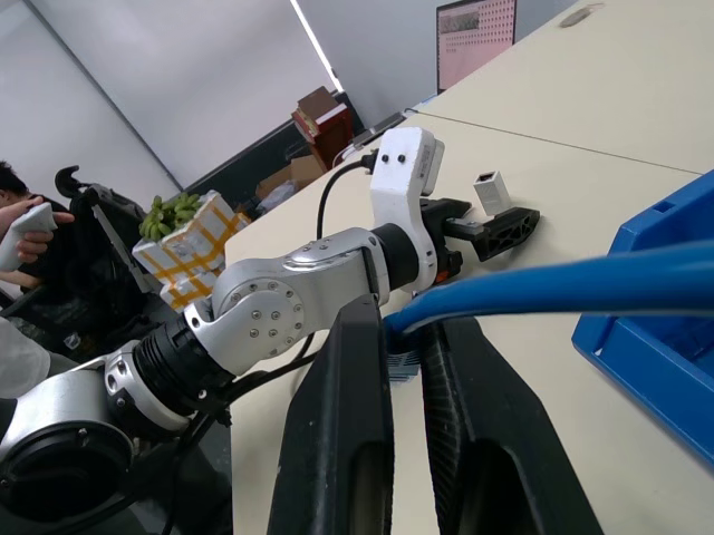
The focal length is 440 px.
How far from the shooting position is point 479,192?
0.35 meters

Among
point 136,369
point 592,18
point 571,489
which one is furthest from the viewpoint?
point 592,18

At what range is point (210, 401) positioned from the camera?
26.9 centimetres

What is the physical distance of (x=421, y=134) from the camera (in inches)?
11.13

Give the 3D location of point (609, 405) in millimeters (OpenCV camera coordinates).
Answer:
(125, 67, 213)

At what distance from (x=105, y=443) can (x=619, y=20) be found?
70.9 centimetres

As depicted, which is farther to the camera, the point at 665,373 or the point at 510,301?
the point at 665,373

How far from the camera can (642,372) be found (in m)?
0.18

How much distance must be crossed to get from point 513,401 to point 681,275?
3.0cm

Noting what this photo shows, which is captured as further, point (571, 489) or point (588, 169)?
point (588, 169)

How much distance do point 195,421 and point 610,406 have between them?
0.787ft

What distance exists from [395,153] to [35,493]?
29.0 cm

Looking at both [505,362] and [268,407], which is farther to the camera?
[268,407]

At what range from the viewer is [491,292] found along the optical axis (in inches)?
2.37

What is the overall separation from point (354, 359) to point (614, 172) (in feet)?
1.13

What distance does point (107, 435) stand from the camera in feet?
0.81

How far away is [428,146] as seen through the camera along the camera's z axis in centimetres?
28.7

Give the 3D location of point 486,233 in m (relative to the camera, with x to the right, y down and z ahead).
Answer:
(0.088, -0.023, 0.291)

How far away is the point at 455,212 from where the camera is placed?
0.33 meters

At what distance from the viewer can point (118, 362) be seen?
0.26m

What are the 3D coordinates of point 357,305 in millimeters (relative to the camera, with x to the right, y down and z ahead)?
(1, 7, 88)

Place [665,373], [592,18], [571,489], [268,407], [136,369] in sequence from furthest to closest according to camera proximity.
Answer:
1. [592,18]
2. [268,407]
3. [136,369]
4. [665,373]
5. [571,489]

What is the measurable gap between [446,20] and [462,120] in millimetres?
558
